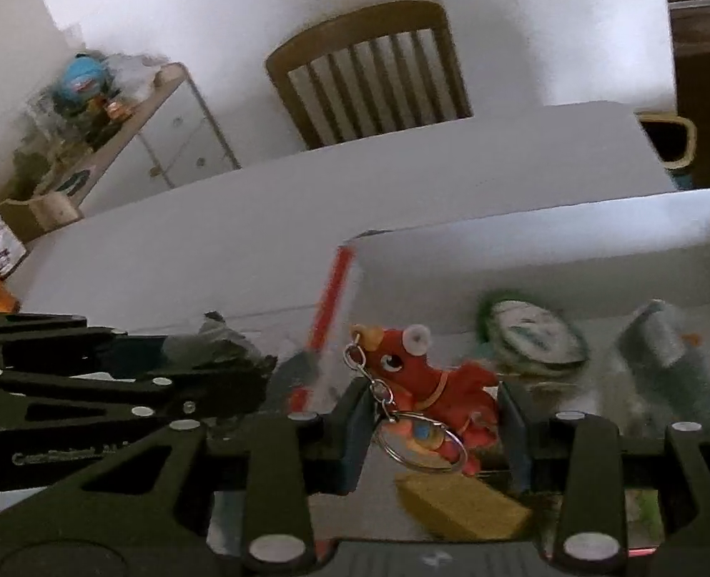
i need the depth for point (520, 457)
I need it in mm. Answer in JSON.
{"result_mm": 96}

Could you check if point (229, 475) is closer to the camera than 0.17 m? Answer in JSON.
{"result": true}

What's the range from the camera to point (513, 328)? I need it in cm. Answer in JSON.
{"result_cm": 32.5}

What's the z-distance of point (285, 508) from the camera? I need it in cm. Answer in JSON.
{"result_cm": 6.8}

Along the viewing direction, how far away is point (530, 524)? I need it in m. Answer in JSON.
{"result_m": 0.273}

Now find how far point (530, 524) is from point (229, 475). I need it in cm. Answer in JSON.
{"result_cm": 24.1}

